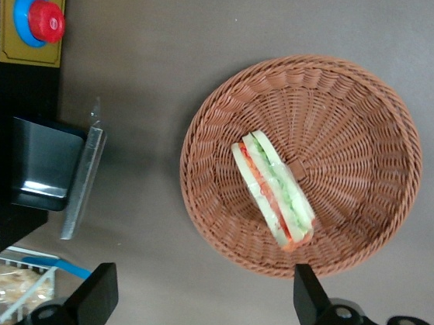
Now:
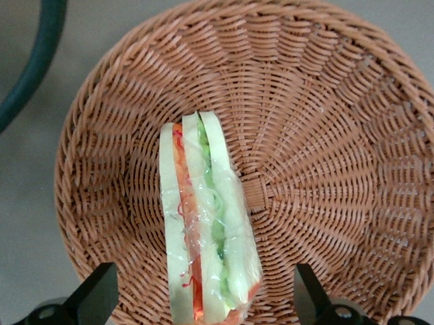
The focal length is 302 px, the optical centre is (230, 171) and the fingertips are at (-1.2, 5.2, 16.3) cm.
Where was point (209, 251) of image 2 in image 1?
[285, 209]
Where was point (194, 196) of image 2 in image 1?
[267, 183]
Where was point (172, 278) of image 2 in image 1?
[271, 226]
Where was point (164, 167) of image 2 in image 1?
[242, 171]
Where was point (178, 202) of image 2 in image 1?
[259, 189]
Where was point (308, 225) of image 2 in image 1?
[335, 178]
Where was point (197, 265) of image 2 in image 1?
[282, 218]
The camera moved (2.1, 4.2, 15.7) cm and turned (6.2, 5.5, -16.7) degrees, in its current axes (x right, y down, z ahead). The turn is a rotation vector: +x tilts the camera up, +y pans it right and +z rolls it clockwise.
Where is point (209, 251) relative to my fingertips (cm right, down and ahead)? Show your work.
In image 1: (285, 209)
Lens distortion: small
With the camera's turn undone = (285, 209) rotated by (-6.2, -5.5, 16.7) degrees = (239, 252)
Disparity in x = 239 - 209 = 30 px
Pixels from centre = 239 - 230 = 9 px
Depth = (focal length · move right - pixels from centre · move ahead) / disparity = (302 · 2.1 - 9 · 15.7) / 30 = (634.2 - 141.3) / 30 = 492.9 / 30 = 16.4 cm
Right of the camera = (x - centre x) · depth / focal length = (209 - 230) · 16.4 / 302 = -1.1 cm
Down from the camera = (y - centre y) · depth / focal length = (251 - 171) · 16.4 / 302 = 4.3 cm
Offset = (right, down, depth) - fingertips = (-1.1, 4.3, 16.4) - (-1.2, 5.2, 16.3) = (0.1, -0.9, 0.1) cm
Between the fingers? yes
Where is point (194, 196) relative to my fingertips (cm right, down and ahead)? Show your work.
In image 1: (267, 183)
Lens distortion: small
With the camera's turn undone = (267, 183) rotated by (-6.2, -5.5, 16.7) degrees = (229, 221)
Disparity in x = 229 - 194 = 35 px
Pixels from centre = 229 - 230 = -1 px
Depth = (focal length · move right - pixels from centre · move ahead) / disparity = (302 · 2.1 - (-1) · 15.7) / 35 = (634.2 - (-15.7)) / 35 = 649.9 / 35 = 18.6 cm
Right of the camera = (x - centre x) · depth / focal length = (194 - 230) · 18.6 / 302 = -2.2 cm
Down from the camera = (y - centre y) · depth / focal length = (196 - 171) · 18.6 / 302 = 1.5 cm
Offset = (right, down, depth) - fingertips = (-2.2, 1.5, 18.6) - (-1.2, 5.2, 16.3) = (-1.0, -3.7, 2.3) cm
Between the fingers? no
